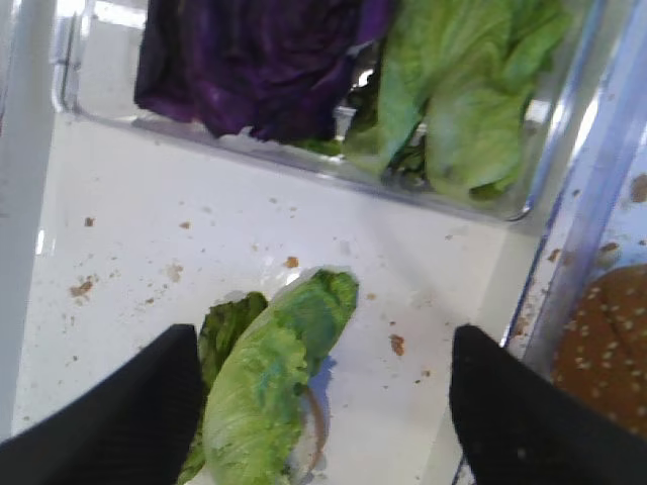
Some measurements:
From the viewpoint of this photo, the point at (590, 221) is 8.8 in away.
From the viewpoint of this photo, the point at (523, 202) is 8.9 in away.
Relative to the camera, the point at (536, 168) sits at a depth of 8.7 in.
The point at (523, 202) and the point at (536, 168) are 0.6 in apart.
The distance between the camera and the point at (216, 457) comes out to 9.2 in.
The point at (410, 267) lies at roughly 9.4 in from the camera.
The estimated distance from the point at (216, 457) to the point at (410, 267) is 5.0 in.
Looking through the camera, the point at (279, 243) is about 9.7 in away.
